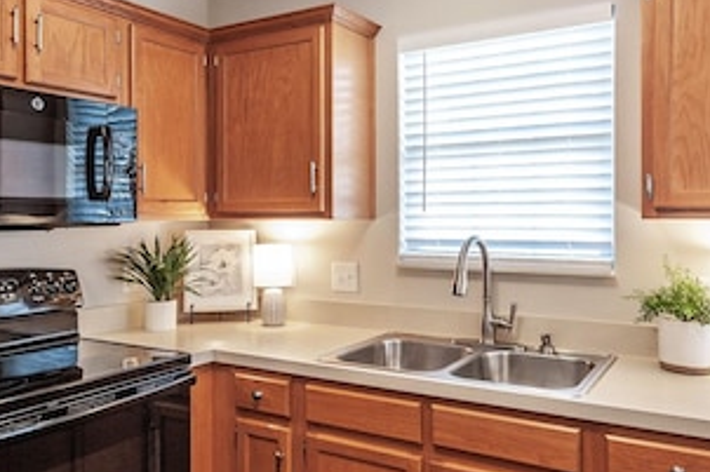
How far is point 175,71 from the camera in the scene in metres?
2.73

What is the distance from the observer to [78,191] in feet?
7.39

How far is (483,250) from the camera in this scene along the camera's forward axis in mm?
2446

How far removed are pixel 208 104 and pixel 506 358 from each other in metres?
1.61

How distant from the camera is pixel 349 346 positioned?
8.18ft

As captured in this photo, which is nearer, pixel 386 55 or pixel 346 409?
pixel 346 409

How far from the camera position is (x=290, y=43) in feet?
8.70

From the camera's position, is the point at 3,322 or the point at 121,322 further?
the point at 121,322

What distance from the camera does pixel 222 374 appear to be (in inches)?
94.7

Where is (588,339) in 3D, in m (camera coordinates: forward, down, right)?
(2.35, 0.35, 0.81)

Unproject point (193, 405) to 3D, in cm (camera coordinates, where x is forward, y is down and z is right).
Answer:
(236, 59, -56)

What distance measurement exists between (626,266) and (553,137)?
526 millimetres

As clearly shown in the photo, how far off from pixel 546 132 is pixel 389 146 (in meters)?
0.65

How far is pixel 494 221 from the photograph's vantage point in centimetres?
259

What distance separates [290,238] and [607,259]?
4.47 ft

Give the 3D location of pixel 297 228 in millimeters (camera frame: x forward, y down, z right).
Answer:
(3040, -33, -258)

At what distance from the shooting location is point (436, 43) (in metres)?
2.68

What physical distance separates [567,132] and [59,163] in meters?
1.75

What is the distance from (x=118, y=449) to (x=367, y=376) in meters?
0.78

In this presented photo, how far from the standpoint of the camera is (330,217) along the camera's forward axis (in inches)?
102

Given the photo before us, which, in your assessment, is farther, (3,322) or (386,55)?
(386,55)
